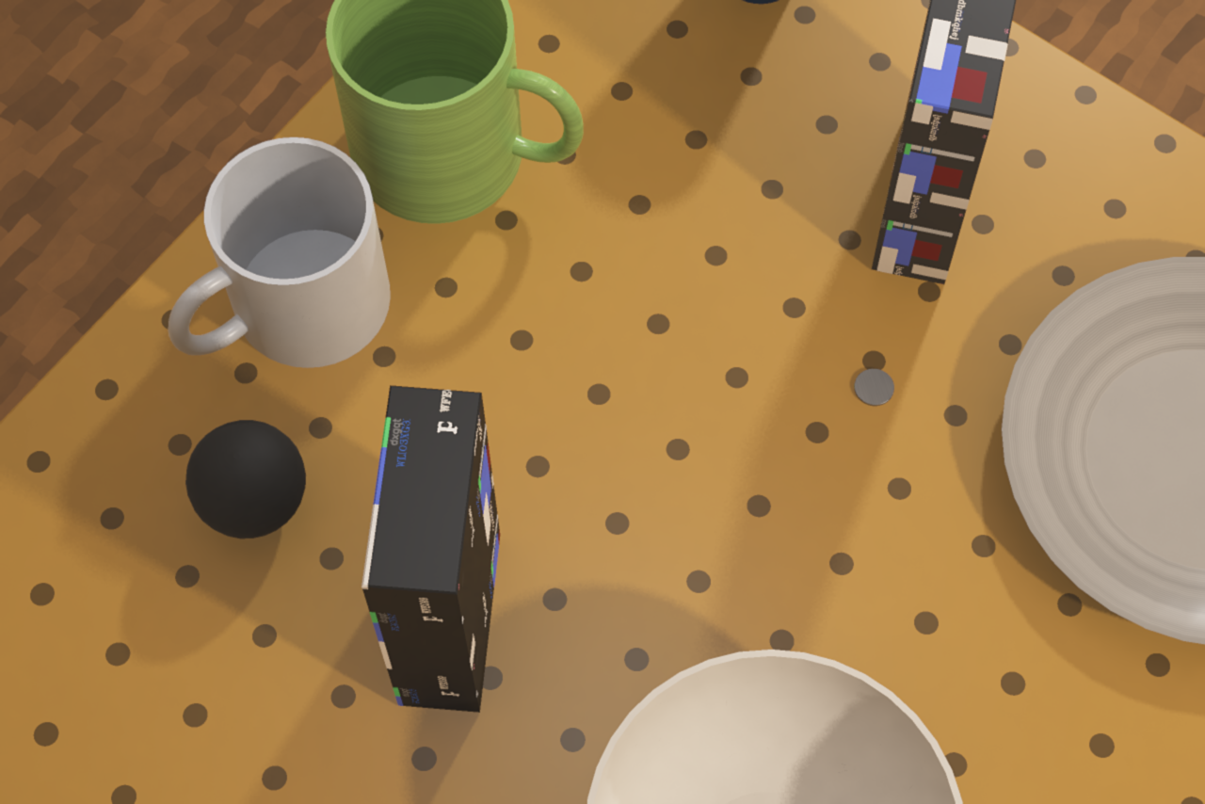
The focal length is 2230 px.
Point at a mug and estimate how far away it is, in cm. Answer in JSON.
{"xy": [291, 235], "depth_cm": 114.5}
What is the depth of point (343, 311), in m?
1.08
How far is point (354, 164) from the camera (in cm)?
106.3
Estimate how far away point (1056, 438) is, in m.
1.09
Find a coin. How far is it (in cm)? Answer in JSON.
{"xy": [874, 387], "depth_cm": 111.0}
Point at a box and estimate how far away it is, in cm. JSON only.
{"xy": [433, 548], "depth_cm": 90.0}
